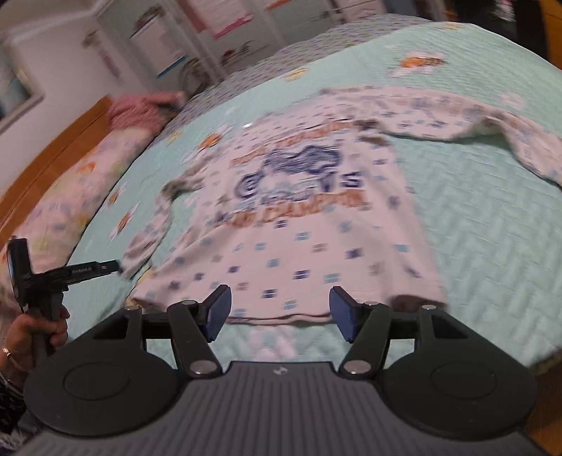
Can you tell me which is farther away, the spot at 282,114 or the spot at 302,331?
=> spot at 282,114
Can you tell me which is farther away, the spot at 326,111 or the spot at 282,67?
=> spot at 282,67
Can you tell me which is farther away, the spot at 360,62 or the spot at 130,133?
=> spot at 130,133
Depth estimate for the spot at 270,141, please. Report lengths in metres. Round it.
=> 0.47
